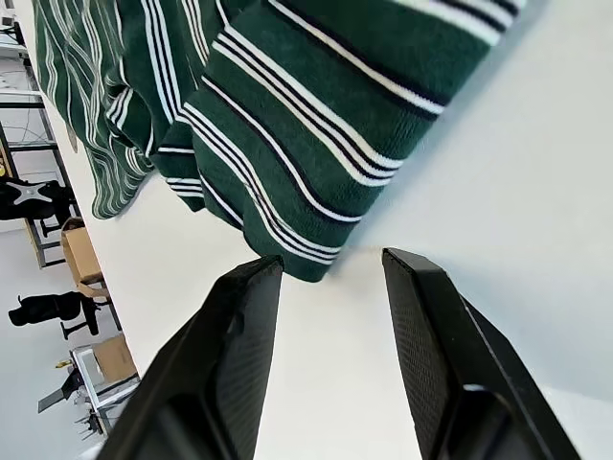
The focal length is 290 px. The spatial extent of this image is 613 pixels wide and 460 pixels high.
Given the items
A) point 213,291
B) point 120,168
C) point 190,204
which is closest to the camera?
point 213,291

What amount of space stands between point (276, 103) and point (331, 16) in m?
0.031

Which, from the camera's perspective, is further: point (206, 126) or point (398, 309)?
point (206, 126)

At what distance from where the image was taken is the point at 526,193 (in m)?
0.074

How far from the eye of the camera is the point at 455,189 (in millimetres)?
83

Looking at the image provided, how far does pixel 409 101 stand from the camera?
0.075 m

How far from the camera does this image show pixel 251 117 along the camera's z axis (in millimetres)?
107

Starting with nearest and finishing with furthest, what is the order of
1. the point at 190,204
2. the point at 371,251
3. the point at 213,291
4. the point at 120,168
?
the point at 213,291, the point at 371,251, the point at 190,204, the point at 120,168

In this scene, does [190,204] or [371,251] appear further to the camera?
[190,204]

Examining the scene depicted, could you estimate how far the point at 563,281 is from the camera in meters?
0.073

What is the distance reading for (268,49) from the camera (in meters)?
0.093

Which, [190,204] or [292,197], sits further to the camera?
[190,204]

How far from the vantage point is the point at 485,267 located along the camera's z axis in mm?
83

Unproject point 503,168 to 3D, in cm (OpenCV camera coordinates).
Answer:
(4.8, -2.0, 7.6)

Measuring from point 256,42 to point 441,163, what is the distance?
0.071 m

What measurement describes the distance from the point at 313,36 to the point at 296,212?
0.174 ft

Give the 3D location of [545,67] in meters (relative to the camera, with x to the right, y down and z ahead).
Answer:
(0.052, -0.041, 0.067)

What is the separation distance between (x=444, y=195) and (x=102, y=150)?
13.46 inches

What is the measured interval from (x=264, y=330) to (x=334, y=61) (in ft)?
0.252

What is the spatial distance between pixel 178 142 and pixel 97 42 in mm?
154

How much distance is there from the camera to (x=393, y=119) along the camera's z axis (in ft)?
0.256

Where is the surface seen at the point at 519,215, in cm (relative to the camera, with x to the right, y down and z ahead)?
(5.2, -0.8, 7.6)

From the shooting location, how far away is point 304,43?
0.084 meters
